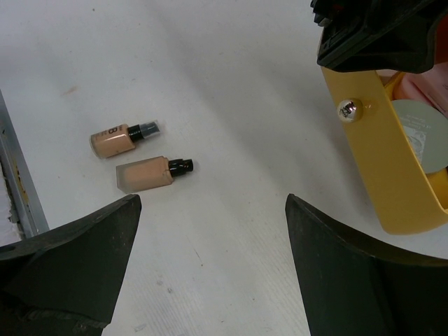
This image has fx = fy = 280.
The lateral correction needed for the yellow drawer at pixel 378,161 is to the right.
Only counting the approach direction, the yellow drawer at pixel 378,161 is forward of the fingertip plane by 72mm.
